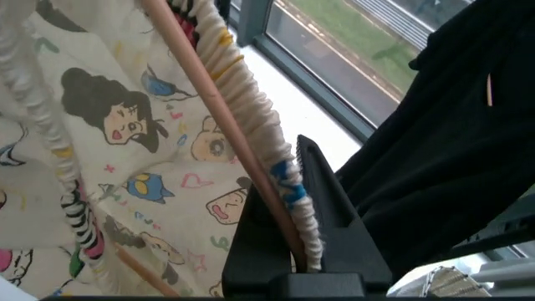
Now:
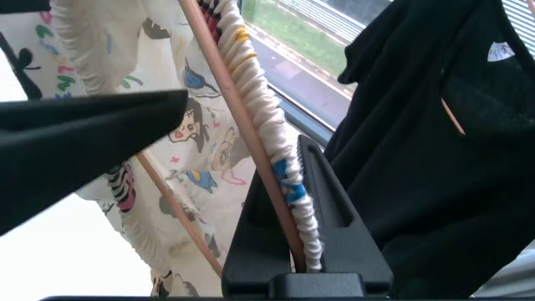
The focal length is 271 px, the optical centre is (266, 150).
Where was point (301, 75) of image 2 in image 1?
[330, 56]
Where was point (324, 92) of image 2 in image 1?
[353, 76]
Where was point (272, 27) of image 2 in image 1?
[304, 3]
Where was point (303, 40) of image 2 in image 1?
[336, 19]
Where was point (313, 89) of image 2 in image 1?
[340, 73]
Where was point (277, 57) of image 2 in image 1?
[307, 35]
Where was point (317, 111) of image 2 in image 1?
[342, 96]
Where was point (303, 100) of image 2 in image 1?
[329, 83]
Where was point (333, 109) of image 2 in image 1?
[360, 93]
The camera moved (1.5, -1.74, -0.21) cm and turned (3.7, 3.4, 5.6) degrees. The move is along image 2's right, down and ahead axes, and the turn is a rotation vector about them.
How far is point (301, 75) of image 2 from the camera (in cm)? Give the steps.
Same point in image 1: (330, 56)
Lens distortion: small
With the camera's turn undone = (330, 56) rotated by (-3.7, -3.4, -5.6) degrees = (304, 71)
Shift in y = 71 - 75 = -4 px, too small to triangulate
Depth by eye: about 138.5 cm
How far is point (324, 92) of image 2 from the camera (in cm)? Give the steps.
Same point in image 1: (353, 76)
Lens distortion: small
With the camera's turn undone = (353, 76) rotated by (-3.7, -3.4, -5.6) degrees = (328, 88)
Shift in x = 328 - 324 = 4 px, too small to triangulate
Depth by eye: about 135.6 cm
